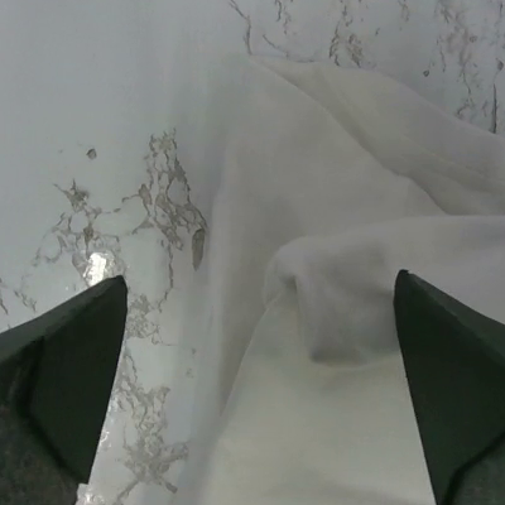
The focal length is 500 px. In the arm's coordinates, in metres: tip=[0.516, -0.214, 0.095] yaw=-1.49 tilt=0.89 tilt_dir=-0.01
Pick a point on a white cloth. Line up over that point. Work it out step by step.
White cloth: at (351, 183)
Spot straight below the gripper: (242, 270)
Offset right in the image ≈ 0.048 m
Offset up in the image ≈ 0.038 m
Image right, in the arm's axes = (cos(yaw), sin(yaw)) = (cos(-1.49), sin(-1.49)) = (0.081, -0.997)
Image up, in the arm's axes = (-sin(yaw), cos(yaw)) = (0.997, 0.081)
Move = offset right × image right + offset up × image up = 0.048 × (0.081, -0.997) + 0.038 × (0.997, 0.081) = (0.042, -0.045) m
Target = tip + move = (0.516, -0.214) + (0.042, -0.045) = (0.558, -0.259) m
Distance to move = √(0.042² + (-0.045)²) = 0.062 m
Lined up before the move (within 0.02 m)? 0.062 ≥ 0.02, so no
